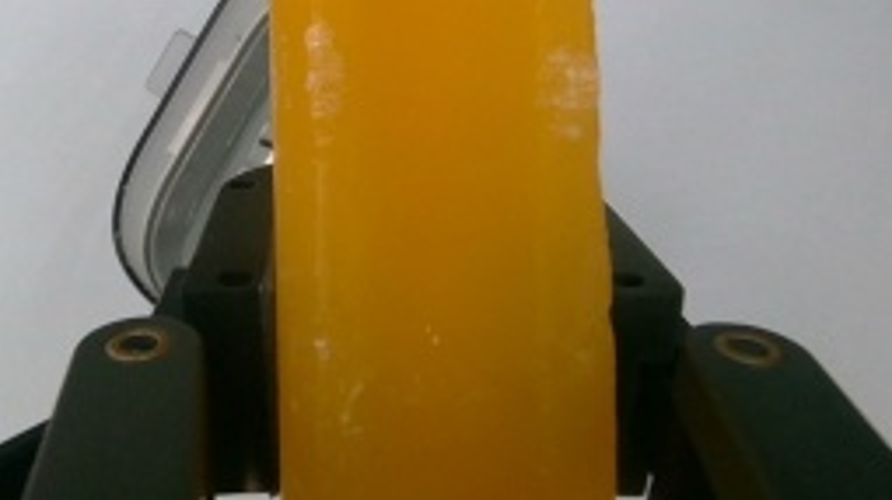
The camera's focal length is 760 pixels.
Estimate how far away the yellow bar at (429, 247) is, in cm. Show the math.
Real size ≈ 3.3 cm
Endpoints: (277, 251), (602, 244)
Apparent size = √((602 − 277)² + (251 − 244)²) = 325 px
Distance = focal length × real size / apparent size = 760 × 3.3 / 325 = 7.7 cm
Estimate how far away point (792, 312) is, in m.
0.236
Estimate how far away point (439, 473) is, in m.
0.074
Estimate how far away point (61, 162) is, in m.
0.285
